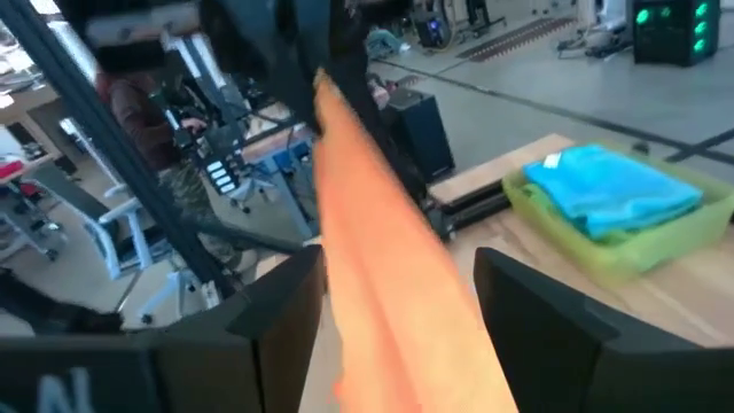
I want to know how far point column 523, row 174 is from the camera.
0.66 metres.
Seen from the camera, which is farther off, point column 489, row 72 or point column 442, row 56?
Point column 442, row 56.
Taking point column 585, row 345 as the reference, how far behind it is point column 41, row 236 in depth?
3.87 metres.
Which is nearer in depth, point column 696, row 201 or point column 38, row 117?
Point column 696, row 201.
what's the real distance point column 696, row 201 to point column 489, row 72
4.13 metres.
